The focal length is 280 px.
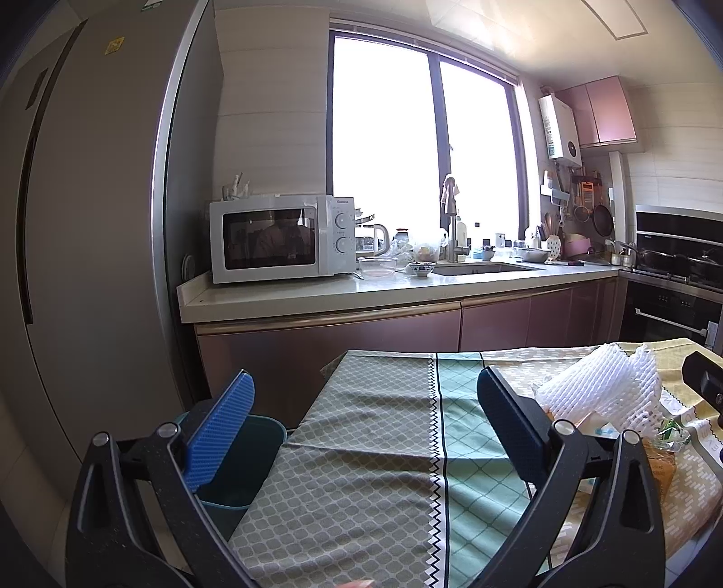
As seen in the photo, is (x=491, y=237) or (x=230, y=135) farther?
(x=491, y=237)

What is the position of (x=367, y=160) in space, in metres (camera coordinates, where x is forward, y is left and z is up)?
(1.316, -0.008, 0.675)

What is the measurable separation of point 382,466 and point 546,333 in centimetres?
102.6

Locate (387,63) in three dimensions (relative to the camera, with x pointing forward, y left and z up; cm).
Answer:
(123.6, -13.0, 136.5)

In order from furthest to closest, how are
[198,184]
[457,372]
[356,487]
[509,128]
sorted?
[509,128] → [198,184] → [457,372] → [356,487]

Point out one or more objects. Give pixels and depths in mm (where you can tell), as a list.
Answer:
- counter (384, 290): 696 mm
- tall grey fridge (91, 226)
- foam netting (601, 389)
- teal bin (244, 457): 356 mm
- microwave (280, 238): 782 mm

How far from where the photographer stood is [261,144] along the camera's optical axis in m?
1.036

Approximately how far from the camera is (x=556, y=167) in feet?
5.196

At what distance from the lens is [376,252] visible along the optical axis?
1.196m

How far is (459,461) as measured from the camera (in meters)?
0.226

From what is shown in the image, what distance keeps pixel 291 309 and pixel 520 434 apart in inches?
23.59

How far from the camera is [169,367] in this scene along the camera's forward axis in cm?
48.3

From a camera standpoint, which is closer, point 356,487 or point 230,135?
point 356,487

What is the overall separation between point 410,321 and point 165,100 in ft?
2.732

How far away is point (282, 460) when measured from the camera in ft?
0.771

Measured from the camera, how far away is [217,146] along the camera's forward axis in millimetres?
965

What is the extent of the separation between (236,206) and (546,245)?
1.797 m

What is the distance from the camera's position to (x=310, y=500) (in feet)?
0.618
